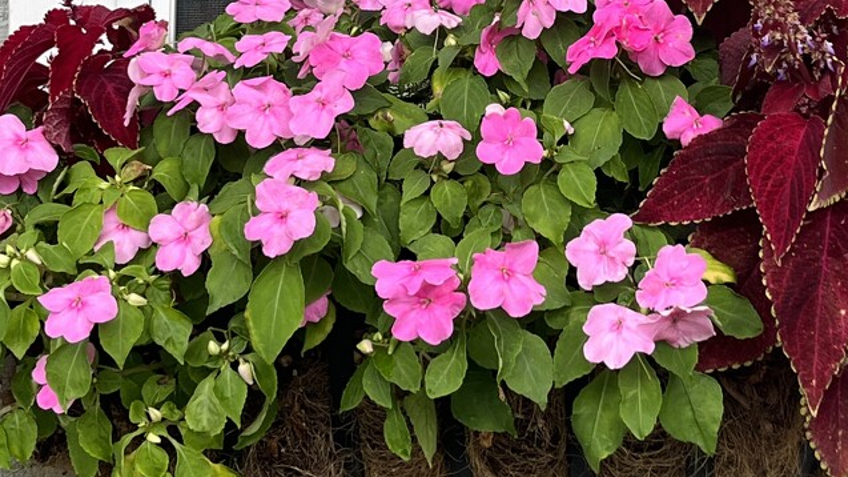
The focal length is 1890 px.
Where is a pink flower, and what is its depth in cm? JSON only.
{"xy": [412, 276], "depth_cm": 112.7}
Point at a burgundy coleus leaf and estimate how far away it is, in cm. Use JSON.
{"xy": [826, 292], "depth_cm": 111.5}
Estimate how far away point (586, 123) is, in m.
1.20
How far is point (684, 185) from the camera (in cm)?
116.4
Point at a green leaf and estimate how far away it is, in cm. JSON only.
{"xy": [276, 307], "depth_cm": 113.2}
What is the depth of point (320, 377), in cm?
121.6
